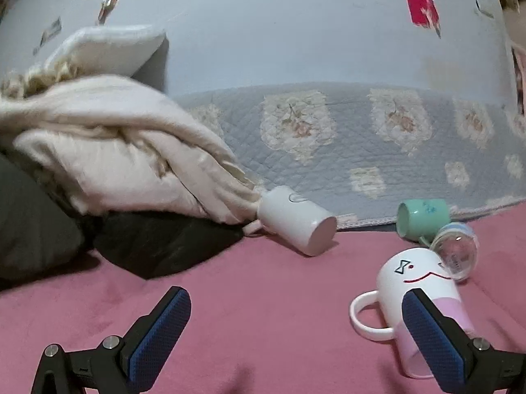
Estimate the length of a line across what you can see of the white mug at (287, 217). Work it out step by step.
Actual size ≈ 13.1 cm
Edge pixels: (258, 207), (334, 233)
Size in pixels = √((334 − 258)² + (233 − 207)²) = 80 px
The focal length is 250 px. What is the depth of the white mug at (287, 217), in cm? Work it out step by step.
Depth = focal length × actual size ÷ size in pixels = 250 × 13.1 ÷ 80 = 40.9 cm
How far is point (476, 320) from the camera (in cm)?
21.8
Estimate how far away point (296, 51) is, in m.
0.64
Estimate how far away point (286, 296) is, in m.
0.28
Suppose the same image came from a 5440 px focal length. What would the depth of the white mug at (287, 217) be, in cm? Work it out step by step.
Depth = focal length × actual size ÷ size in pixels = 5440 × 13.1 ÷ 80 = 890.8 cm
